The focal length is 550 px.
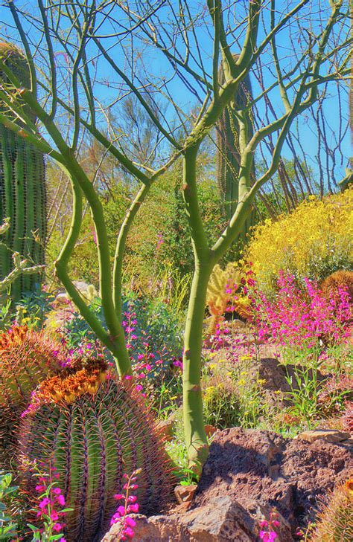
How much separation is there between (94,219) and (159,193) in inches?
295

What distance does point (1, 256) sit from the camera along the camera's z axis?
6.37 metres

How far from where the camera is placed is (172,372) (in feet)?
15.6

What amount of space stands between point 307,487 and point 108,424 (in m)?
0.84

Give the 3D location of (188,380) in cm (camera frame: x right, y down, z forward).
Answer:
(6, 56, 281)

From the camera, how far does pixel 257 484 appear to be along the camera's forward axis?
220 cm

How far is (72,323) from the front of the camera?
4.66 m

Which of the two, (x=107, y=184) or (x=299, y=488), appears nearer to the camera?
(x=299, y=488)

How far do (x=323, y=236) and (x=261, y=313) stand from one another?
182 centimetres

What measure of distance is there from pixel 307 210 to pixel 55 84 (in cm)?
740

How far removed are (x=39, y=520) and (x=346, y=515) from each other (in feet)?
3.71

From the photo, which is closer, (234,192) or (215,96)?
(215,96)

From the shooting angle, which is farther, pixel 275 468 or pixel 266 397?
pixel 266 397

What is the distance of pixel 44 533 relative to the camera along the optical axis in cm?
155

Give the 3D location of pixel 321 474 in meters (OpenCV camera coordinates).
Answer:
(0.59, 0.83, 2.24)

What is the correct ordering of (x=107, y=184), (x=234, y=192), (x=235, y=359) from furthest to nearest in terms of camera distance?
(x=107, y=184)
(x=234, y=192)
(x=235, y=359)

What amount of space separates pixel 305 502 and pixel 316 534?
396mm

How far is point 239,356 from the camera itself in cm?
475

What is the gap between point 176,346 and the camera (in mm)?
4879

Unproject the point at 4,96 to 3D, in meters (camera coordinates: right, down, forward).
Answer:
(-0.81, -0.83, 2.61)

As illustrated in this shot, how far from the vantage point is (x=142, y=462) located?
2.14 meters

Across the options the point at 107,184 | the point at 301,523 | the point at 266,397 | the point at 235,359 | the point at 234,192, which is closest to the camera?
the point at 301,523

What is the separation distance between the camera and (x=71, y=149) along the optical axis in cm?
256
